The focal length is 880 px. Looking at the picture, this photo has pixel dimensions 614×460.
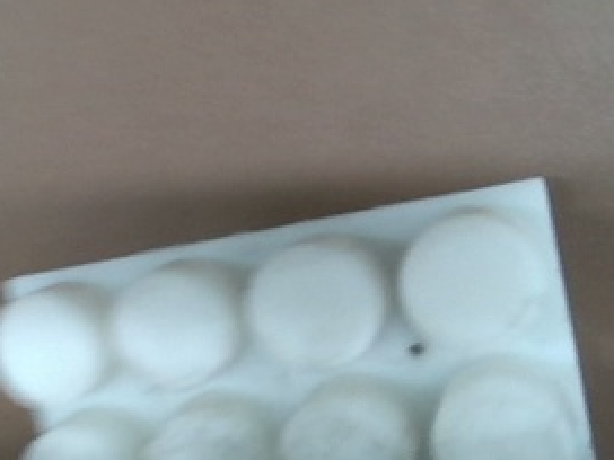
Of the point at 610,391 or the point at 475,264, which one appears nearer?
the point at 475,264

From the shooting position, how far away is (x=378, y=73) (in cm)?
19.1

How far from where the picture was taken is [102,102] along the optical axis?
20.5cm

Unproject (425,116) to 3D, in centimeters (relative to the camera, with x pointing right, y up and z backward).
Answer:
(2.5, 2.4, -19.0)

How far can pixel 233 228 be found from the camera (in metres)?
0.20

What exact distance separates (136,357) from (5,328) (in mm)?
30

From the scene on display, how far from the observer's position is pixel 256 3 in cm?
19.4

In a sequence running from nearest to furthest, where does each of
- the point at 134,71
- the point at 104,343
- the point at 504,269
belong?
1. the point at 504,269
2. the point at 104,343
3. the point at 134,71

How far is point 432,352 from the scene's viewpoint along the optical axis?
0.552 ft

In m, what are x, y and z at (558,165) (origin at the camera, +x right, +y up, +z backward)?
(0.051, 0.013, -0.186)

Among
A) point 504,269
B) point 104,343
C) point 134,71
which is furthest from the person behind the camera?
point 134,71

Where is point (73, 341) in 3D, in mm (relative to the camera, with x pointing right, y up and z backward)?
(-48, -23, -174)

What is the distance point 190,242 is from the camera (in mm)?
205

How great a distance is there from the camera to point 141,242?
0.682 ft

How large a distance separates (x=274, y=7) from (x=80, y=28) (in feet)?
0.16

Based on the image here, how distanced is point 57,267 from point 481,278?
108 mm

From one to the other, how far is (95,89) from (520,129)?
97mm

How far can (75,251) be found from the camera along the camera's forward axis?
8.35 inches

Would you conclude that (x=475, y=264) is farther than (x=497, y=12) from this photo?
No

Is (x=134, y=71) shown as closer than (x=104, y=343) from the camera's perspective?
No

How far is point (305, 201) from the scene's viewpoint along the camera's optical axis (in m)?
0.20
